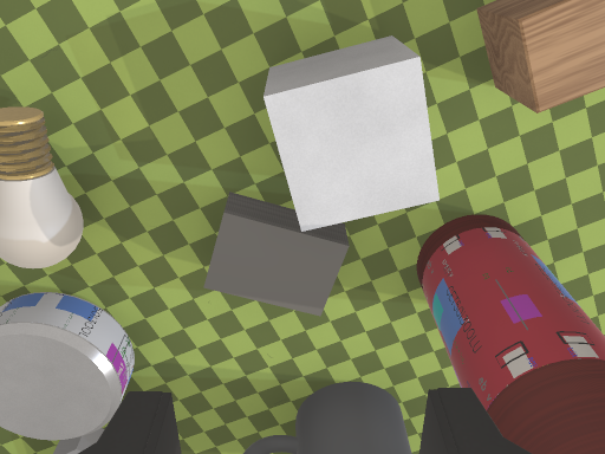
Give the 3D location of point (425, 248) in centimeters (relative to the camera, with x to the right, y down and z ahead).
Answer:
(6.6, 1.2, 27.2)

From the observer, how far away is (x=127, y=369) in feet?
0.949

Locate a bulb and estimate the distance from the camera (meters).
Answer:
[33,195], 0.224 meters

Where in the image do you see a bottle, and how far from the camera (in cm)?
[515, 336], 18.8 cm

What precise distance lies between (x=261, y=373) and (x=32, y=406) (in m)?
0.128

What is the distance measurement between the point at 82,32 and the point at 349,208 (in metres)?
0.141

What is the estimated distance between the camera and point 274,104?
183mm

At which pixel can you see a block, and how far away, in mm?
(352, 133), 189 mm

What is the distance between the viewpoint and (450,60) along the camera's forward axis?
232 millimetres

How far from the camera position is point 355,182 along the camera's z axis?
0.198 m

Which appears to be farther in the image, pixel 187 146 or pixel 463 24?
pixel 187 146

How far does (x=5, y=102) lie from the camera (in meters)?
0.237

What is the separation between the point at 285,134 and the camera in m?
0.188

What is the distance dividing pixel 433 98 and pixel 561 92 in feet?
0.200

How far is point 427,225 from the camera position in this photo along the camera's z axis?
27.1cm

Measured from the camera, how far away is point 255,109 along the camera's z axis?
0.241m

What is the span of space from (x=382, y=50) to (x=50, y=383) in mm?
237

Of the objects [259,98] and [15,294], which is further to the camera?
[15,294]

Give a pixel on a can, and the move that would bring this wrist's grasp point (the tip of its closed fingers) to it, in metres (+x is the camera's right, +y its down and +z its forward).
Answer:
(60, 365), offset (-0.126, 0.032, 0.165)

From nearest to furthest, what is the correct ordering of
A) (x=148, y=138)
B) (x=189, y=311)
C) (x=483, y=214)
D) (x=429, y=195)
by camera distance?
(x=429, y=195) → (x=148, y=138) → (x=483, y=214) → (x=189, y=311)

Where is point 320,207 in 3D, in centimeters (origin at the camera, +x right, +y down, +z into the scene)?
(0.7, -0.8, 20.3)
